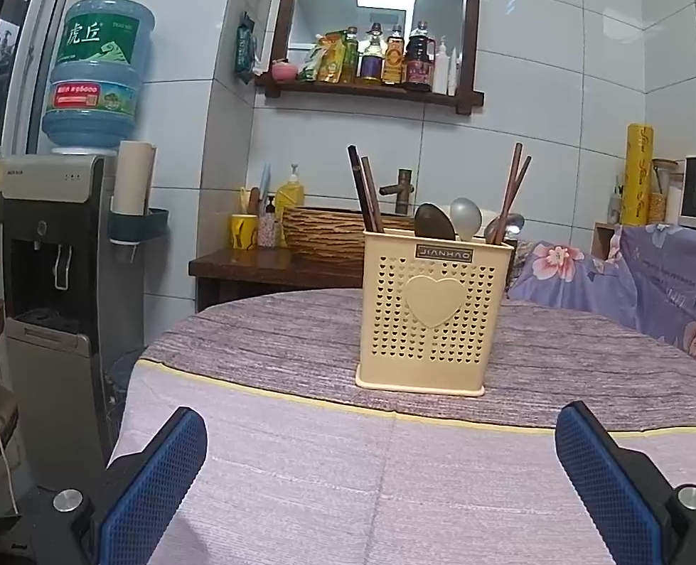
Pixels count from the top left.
- 3D dist the round table located at (379, 518) to the point at (289, 251): 108.7 centimeters
- cream perforated utensil holder pixel: (432, 314)
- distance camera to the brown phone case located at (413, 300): can't see any brown phone case
